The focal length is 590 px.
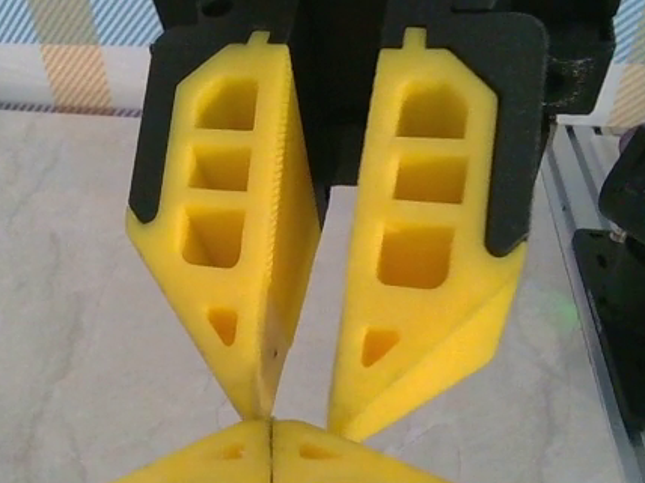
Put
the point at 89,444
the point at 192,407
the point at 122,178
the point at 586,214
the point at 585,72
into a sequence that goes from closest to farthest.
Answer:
the point at 585,72
the point at 89,444
the point at 192,407
the point at 586,214
the point at 122,178

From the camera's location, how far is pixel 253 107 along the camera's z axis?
106 mm

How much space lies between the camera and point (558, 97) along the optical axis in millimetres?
129

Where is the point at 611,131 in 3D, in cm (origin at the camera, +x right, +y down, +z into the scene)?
(32.4, -12.5, 69.6)

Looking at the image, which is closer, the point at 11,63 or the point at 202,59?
the point at 202,59

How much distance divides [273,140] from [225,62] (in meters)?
0.018

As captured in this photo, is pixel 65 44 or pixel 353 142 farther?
pixel 65 44

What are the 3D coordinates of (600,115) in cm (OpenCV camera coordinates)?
(31.3, -14.4, 69.7)

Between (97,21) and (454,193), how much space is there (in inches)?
28.92

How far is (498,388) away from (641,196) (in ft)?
0.500

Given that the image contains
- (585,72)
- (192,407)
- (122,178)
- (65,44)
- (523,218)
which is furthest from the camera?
(65,44)

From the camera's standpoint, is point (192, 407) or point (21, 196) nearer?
point (192, 407)

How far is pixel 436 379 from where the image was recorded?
9.2cm

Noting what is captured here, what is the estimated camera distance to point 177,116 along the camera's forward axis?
0.337 feet

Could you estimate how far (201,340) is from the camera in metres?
0.093

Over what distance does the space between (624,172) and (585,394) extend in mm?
148

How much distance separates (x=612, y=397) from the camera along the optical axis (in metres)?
0.408

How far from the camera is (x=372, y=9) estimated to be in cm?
11.7

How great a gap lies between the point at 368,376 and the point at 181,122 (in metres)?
0.054

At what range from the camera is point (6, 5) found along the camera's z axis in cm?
71.0

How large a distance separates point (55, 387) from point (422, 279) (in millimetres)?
378

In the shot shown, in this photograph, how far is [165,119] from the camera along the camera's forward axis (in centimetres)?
10.3

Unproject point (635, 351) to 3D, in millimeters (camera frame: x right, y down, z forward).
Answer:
(214, 75, 427)
